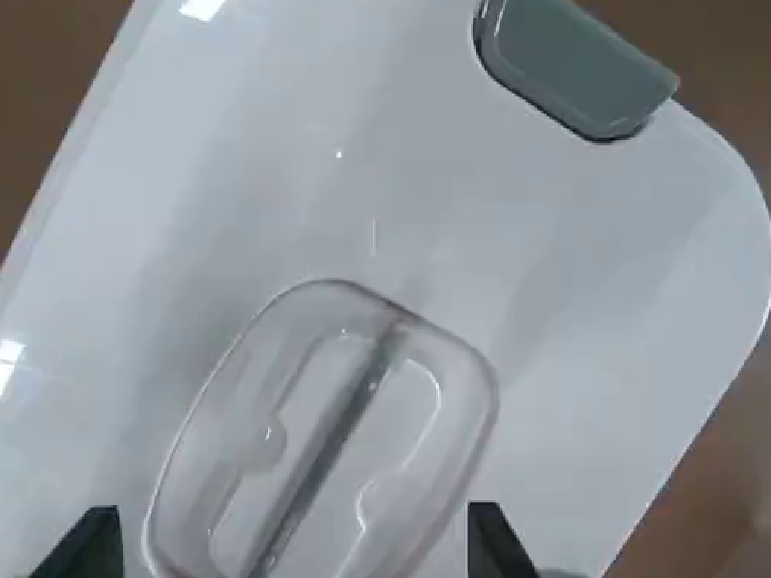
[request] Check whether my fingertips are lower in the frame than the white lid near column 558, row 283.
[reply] Yes.
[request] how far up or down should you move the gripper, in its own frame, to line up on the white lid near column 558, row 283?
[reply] The TCP, moving up or down in the tool frame to center on the white lid, needs to go 56 mm up.
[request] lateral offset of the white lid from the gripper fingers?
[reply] The TCP must translate sideways to align with the white lid, by 82 mm to the right.
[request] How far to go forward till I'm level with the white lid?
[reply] In the pointing direction, the distance still to close between the jaws and the white lid is 42 mm.
